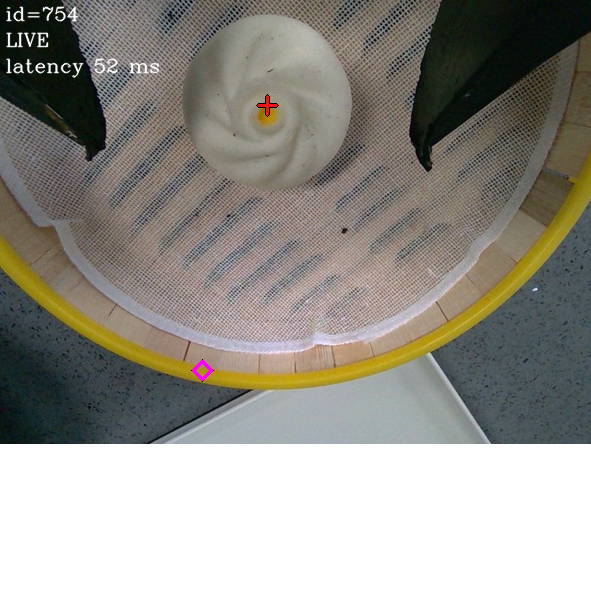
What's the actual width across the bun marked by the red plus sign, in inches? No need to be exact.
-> 2 in.
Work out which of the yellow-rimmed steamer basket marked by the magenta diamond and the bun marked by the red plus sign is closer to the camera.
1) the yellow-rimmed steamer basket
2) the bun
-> 2
